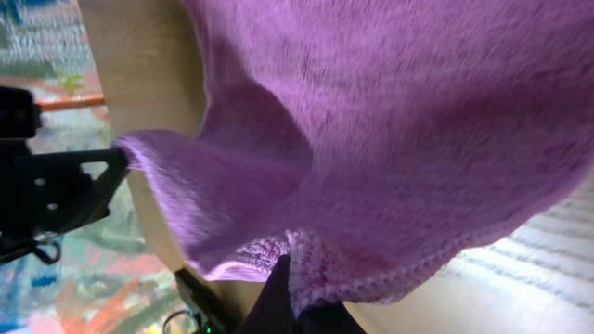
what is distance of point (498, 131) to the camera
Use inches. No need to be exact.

5 in.

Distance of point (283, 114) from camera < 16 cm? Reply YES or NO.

NO.

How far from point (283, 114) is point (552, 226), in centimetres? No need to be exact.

16 cm.

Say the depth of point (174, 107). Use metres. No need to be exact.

0.40 m.

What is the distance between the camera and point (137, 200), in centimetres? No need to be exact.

81 cm.

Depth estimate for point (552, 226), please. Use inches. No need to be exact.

5 in.

